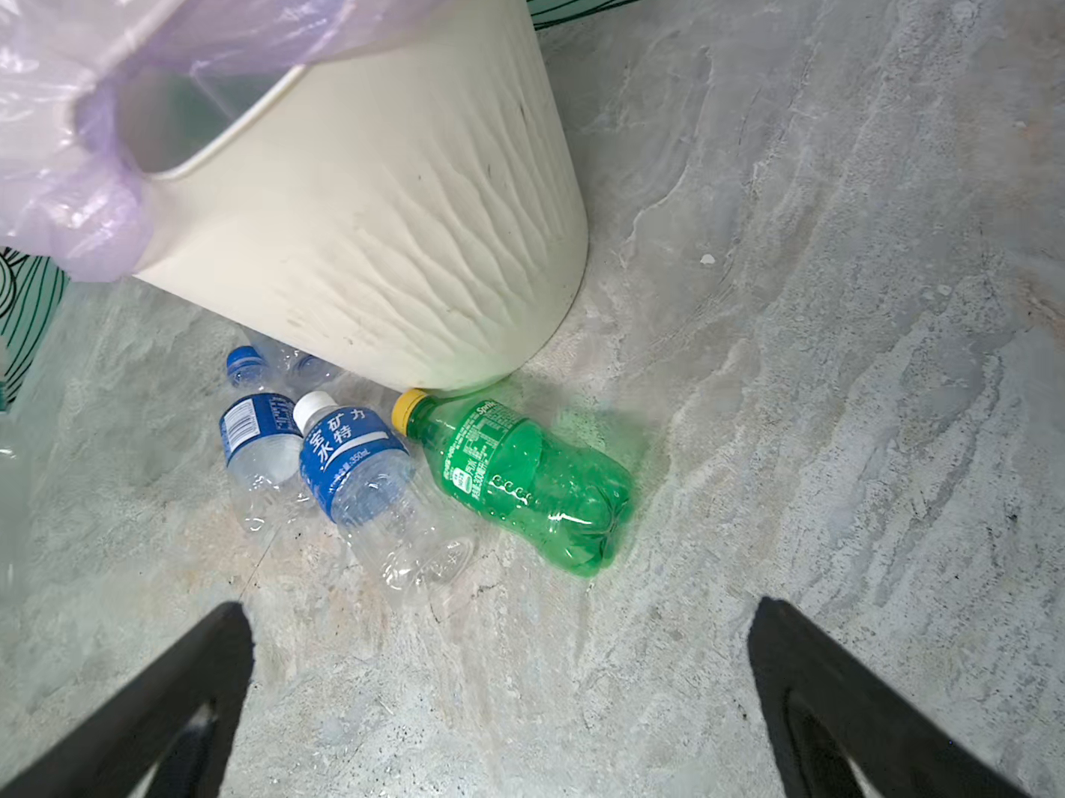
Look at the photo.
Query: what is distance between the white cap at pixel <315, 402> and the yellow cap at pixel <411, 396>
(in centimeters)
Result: 8 cm
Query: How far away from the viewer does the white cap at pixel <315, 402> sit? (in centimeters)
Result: 37 cm
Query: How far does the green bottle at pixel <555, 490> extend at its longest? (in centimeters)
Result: 16 cm
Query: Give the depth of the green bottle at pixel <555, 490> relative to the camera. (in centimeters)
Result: 26 cm
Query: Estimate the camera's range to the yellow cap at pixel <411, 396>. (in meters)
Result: 0.34 m
